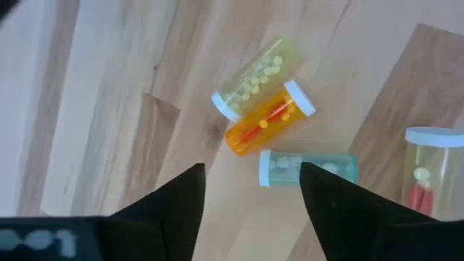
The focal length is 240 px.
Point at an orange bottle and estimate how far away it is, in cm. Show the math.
Location: (288, 106)
Endpoints: (228, 145), (305, 94)
Span in the image = sqrt((305 - 228)**2 + (145 - 94)**2) = 92 px
Actual span ~ 6.3 cm
Depth = focal length * actual span / span in the image = 240 * 6.3 / 92 = 16.4 cm
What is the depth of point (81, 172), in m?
0.244
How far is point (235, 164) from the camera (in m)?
0.192
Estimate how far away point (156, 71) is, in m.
0.200
